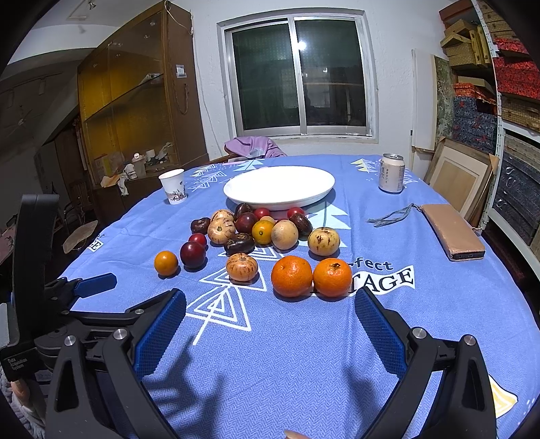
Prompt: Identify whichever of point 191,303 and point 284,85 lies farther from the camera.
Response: Point 284,85 is further away.

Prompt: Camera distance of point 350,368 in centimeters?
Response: It's roughly 13.7 cm from the lens.

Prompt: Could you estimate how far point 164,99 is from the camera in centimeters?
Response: 114.6 cm, roughly.

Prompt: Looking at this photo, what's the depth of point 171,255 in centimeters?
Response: Somewhere near 27.5 cm.

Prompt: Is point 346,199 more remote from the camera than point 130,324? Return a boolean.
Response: true

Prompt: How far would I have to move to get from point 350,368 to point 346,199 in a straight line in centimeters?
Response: My estimate is 35.6 cm.

